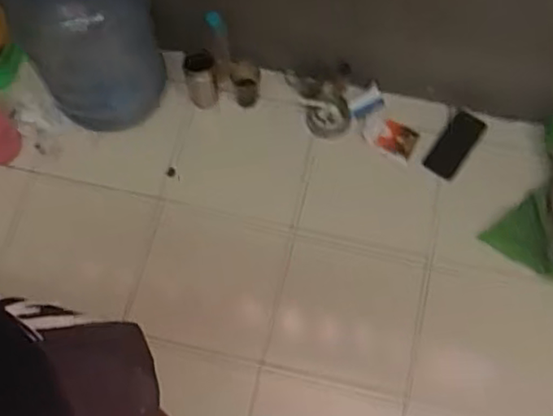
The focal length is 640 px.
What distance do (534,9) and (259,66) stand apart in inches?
22.91

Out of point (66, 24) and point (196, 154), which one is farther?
point (196, 154)

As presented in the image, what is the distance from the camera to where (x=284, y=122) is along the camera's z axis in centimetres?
145.4

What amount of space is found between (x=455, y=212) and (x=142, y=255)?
0.68 metres

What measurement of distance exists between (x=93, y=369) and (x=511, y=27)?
94.6 centimetres

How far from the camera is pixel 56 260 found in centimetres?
135.1

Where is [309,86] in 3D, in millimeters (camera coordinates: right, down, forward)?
(74, -275, 1473)

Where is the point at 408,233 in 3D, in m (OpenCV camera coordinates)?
(0.280, 0.054, 1.362)

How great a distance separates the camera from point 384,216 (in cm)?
137.4

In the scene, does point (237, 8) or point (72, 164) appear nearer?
point (237, 8)

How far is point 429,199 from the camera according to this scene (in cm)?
139.9

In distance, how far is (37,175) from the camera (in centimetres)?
142.7

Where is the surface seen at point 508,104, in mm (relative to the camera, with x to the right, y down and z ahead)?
(500, -221, 1399)

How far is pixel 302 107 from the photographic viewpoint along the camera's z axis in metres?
1.46

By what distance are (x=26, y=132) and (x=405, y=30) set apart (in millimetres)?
847

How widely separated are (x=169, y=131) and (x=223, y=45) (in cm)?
23.1

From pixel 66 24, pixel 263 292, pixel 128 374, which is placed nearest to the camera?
pixel 128 374

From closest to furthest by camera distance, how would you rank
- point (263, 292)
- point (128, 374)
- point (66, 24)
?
point (128, 374)
point (66, 24)
point (263, 292)

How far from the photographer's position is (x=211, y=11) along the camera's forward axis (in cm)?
132.9

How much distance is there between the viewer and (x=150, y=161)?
1.45 metres

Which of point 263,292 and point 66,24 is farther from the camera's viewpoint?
point 263,292

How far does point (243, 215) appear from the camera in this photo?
54.60 inches

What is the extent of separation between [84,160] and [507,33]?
3.019 feet
